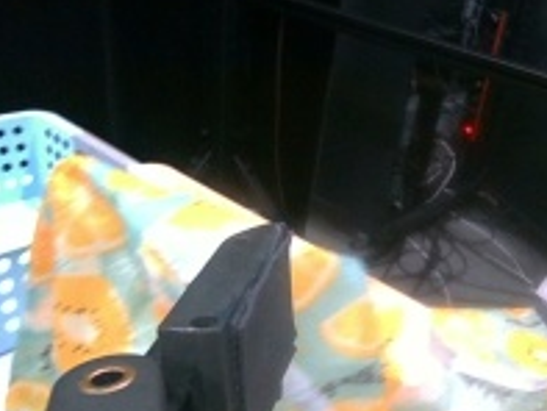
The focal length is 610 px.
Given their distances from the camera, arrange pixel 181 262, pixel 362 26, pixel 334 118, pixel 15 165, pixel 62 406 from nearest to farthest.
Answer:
pixel 62 406, pixel 181 262, pixel 15 165, pixel 362 26, pixel 334 118

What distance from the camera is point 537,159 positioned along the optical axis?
179.3 centimetres

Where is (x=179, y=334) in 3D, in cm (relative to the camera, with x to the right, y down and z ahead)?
(-1.1, 1.5, 7.4)

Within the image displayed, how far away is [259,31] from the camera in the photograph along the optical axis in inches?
60.46

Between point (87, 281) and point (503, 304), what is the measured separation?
1552 mm

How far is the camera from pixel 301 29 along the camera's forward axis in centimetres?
146.6

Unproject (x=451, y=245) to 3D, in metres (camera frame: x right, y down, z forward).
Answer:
(0.575, 0.129, 1.885)

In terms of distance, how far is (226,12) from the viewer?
4.921 ft

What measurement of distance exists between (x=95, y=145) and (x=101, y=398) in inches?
19.67

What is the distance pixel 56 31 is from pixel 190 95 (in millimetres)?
349

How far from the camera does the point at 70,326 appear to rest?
27.6cm

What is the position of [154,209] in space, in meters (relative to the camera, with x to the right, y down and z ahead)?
(-0.046, 0.002, 0.255)

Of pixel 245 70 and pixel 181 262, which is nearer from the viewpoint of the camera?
pixel 181 262

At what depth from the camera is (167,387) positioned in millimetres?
75

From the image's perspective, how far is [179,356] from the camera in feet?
0.24

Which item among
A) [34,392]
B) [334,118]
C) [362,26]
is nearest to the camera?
[34,392]

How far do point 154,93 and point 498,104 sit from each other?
3.581 feet

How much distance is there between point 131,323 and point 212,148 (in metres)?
1.43

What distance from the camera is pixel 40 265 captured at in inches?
11.24

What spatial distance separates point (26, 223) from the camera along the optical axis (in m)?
0.58

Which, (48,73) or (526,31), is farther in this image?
(526,31)

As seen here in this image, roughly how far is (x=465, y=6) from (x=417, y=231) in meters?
0.73

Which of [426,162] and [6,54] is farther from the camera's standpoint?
[426,162]
